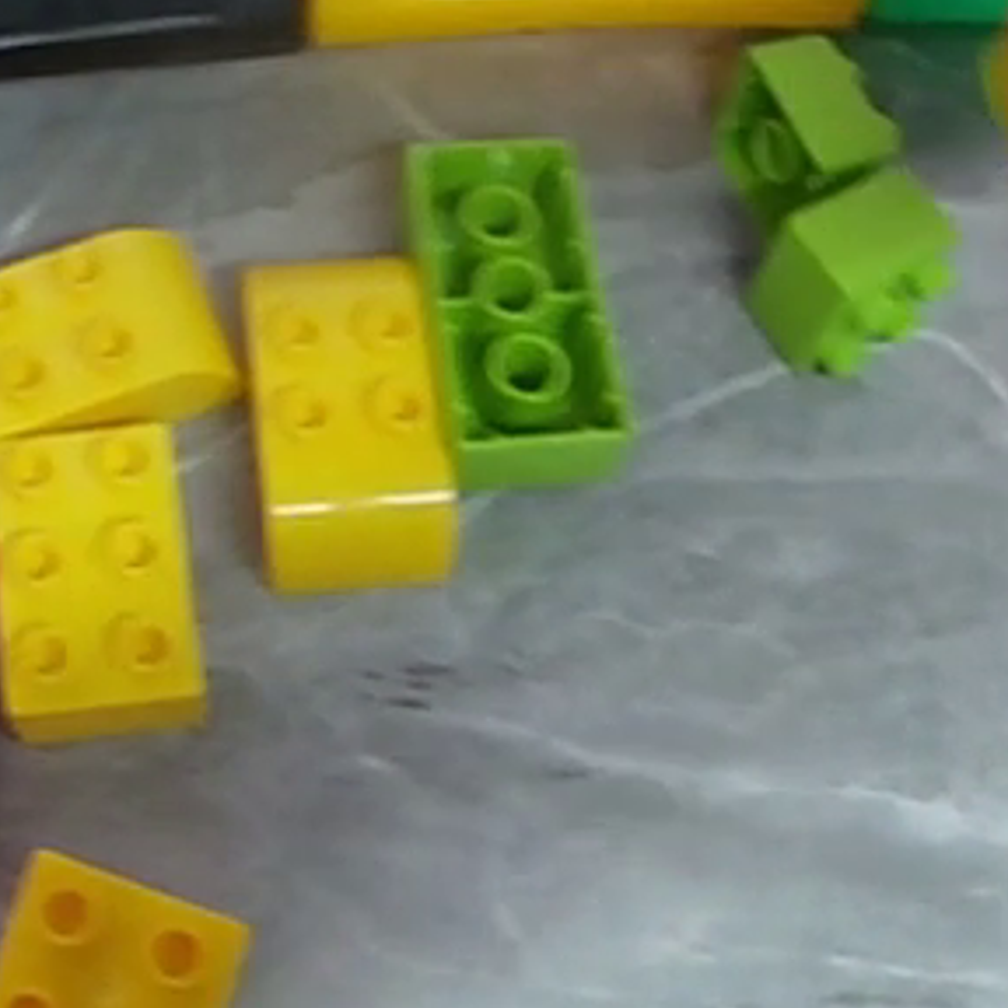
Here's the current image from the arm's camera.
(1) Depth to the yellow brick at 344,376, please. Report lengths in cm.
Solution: Around 25.5 cm.
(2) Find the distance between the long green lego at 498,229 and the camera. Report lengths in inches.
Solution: Around 11.0 in.
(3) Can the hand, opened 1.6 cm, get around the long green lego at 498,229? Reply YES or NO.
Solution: NO.
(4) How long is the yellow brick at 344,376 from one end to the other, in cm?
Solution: Around 5.7 cm.
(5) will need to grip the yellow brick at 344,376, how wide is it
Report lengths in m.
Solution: Around 0.031 m.
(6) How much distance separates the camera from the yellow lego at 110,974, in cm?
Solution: Around 18.4 cm.
